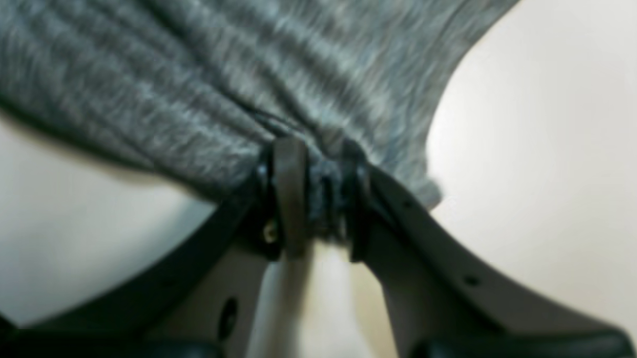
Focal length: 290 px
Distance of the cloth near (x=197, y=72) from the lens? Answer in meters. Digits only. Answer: 0.109
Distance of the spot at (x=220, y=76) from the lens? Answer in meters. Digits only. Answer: 0.108
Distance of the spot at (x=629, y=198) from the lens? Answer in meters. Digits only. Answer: 0.160
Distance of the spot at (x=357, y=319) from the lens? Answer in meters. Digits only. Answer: 0.125
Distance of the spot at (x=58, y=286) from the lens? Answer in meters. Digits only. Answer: 0.105
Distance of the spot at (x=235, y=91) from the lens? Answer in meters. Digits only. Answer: 0.109
